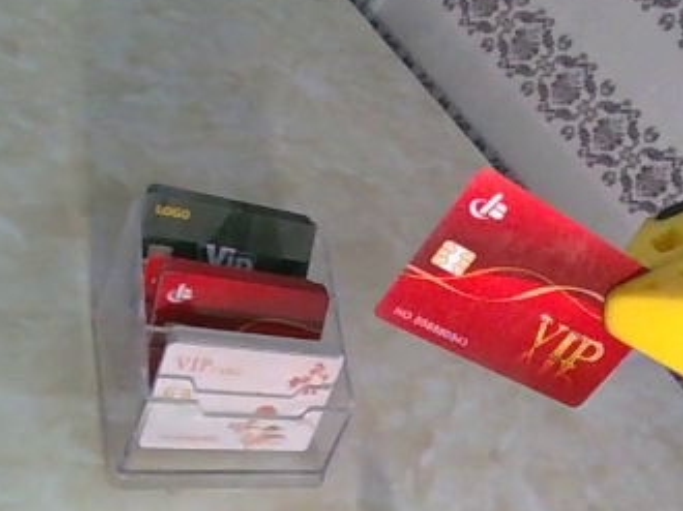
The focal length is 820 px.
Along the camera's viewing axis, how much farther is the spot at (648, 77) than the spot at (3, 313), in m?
0.310 m.
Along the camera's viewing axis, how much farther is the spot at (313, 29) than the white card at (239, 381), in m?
0.353 m.
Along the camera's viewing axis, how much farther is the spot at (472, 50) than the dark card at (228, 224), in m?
0.410 m.
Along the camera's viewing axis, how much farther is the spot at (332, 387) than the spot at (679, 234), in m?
0.181 m.
